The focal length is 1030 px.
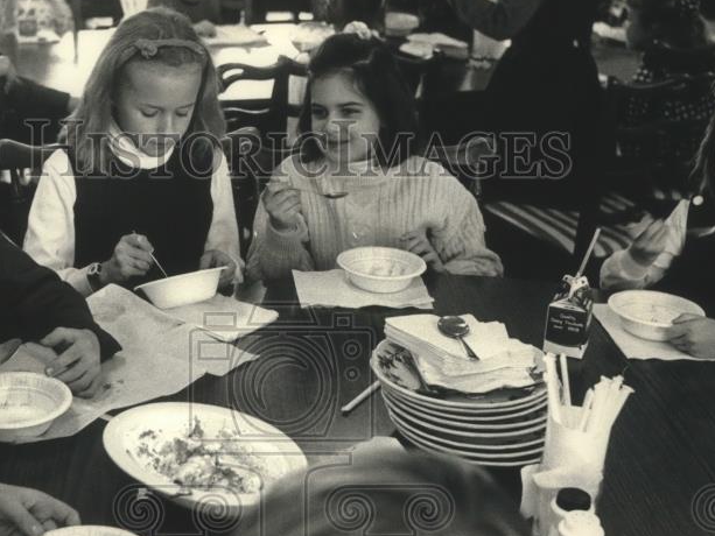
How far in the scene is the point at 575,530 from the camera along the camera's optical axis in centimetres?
120

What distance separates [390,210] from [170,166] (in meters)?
0.53

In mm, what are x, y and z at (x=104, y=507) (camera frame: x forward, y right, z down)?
(1313, -328, 311)

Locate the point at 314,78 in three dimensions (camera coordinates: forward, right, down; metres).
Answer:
(2.30, -0.10, -0.42)

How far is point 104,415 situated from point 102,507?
0.23 metres

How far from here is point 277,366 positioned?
171 cm

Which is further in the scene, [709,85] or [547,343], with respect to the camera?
[709,85]

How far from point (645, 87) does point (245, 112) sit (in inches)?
44.0

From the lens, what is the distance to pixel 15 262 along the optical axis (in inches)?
74.3

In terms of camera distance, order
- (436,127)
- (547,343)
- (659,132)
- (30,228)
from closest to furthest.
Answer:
1. (547,343)
2. (30,228)
3. (659,132)
4. (436,127)

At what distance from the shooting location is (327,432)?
4.99ft

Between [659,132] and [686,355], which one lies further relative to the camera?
[659,132]

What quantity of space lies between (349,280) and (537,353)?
1.89ft

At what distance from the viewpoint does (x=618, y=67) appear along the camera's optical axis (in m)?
4.17

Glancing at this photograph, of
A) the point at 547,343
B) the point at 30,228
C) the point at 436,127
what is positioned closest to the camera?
the point at 547,343

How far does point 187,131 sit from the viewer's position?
7.64 ft

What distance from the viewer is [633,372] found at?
1.79m

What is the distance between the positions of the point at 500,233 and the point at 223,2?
1.65 meters

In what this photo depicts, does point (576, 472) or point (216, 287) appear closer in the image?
point (576, 472)

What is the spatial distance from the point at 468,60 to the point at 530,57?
28.7 inches

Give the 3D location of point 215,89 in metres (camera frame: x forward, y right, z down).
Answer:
(2.30, -0.32, -0.40)

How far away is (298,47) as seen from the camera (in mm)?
4061

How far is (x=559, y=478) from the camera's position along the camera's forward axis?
1324mm
